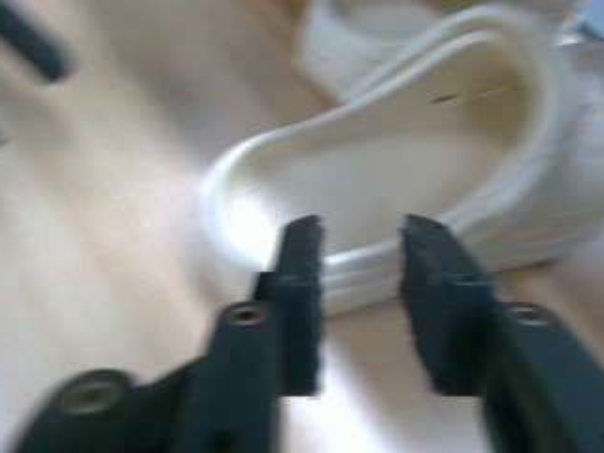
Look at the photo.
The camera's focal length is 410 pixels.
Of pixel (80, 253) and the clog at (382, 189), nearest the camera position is pixel (80, 253).
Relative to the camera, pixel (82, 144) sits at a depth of 23.9 cm.
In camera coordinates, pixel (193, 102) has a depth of 26.4 cm.
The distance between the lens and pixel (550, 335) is 6.3 cm.
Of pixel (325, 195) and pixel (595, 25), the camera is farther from pixel (595, 25).
